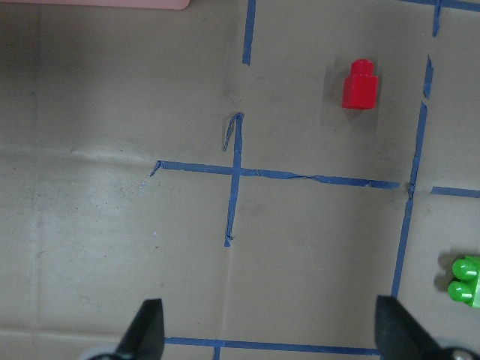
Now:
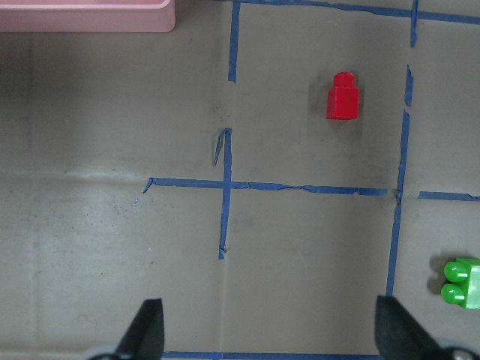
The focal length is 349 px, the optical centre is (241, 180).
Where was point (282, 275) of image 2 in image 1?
[288, 265]
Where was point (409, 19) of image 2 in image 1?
[432, 6]
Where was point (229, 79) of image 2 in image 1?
[243, 61]
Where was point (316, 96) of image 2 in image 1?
[332, 83]
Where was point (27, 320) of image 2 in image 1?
[28, 300]
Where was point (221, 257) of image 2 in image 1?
[227, 245]
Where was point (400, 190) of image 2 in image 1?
[412, 185]
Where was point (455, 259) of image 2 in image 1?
[464, 257]
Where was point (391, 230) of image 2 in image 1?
[401, 225]
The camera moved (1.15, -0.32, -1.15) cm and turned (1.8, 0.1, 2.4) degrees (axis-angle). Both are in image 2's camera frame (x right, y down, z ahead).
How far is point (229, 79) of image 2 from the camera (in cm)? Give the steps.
Same point in image 1: (243, 61)
Lens distortion: small
Without the rotation = (243, 61) rotated by (-1.8, -0.1, -2.4) degrees = (238, 73)
Parallax in x = 238 - 229 = 9 px, too small to triangulate
Estimated depth ≈ 45.1 cm
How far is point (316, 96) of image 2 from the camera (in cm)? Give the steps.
Same point in image 1: (332, 83)
Lens distortion: small
Without the rotation = (332, 83) rotated by (-1.8, -0.1, -2.4) degrees = (327, 91)
Parallax in x = 327 - 316 = 11 px
Pixels from centre = 327 - 241 = 86 px
Depth = (focal length · move right - pixels from centre · move ahead) / parallax = (349 · 1.15 - 86 · (-1.15)) / 11 = (401.35 - (-98.9)) / 11 = 500.25 / 11 = 45.5 cm
